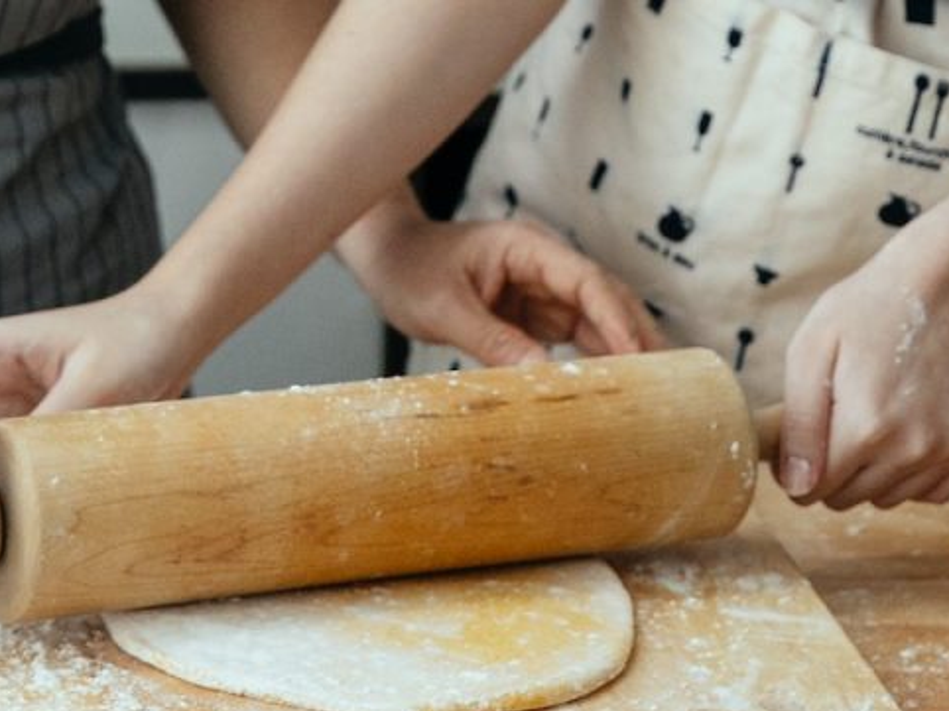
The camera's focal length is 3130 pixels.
Prompt: Depth of the rolled dough from the viewer?
Response: 122cm

